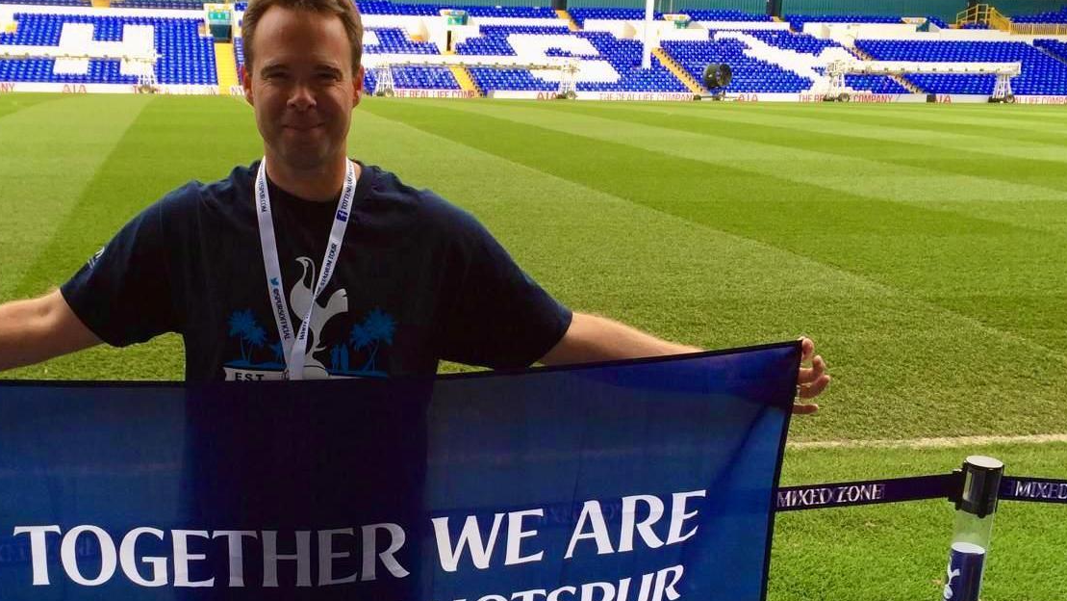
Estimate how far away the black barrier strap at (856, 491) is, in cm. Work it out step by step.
Endpoints: (776, 499), (959, 484)
True span ~ 39.8 cm
Span in the image = sqrt((959 - 776)**2 + (499 - 484)**2) = 184 px
Focal length ~ 1110 px
Distance from the camera = focal length * true span / span in the image = 1110 * 39.8 / 184 = 240.1 cm
